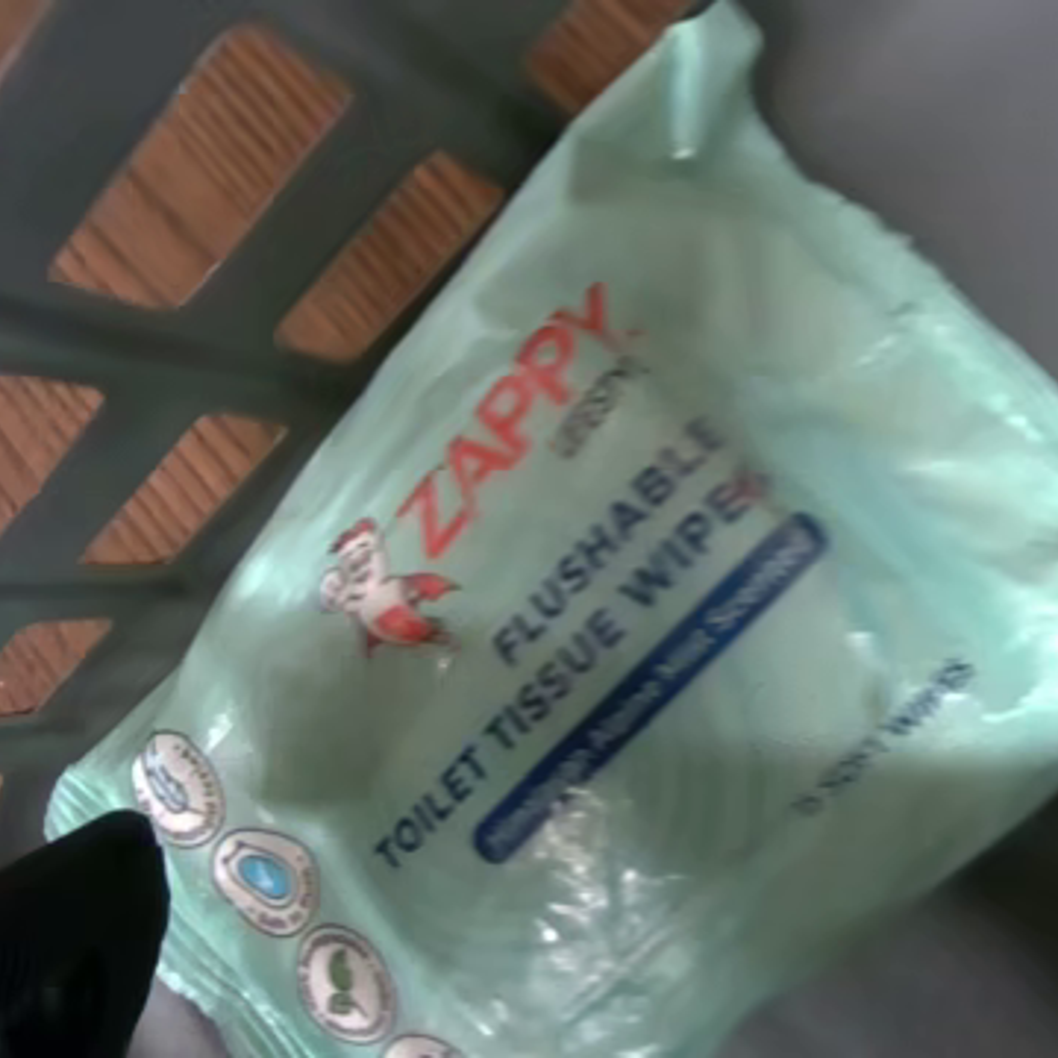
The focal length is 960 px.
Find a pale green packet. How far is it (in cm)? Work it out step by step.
Location: (718, 592)
Edges: (348, 415), (916, 895)
Apparent size = sqrt((916 - 348)^2 + (895 - 415)^2) = 744 px
Real size: about 7.8 cm
Distance from the camera = focal length * real size / apparent size = 960 * 7.8 / 744 = 10.1 cm
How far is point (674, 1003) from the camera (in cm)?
9.7
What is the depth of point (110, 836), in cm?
8.6
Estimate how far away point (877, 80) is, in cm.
10.8
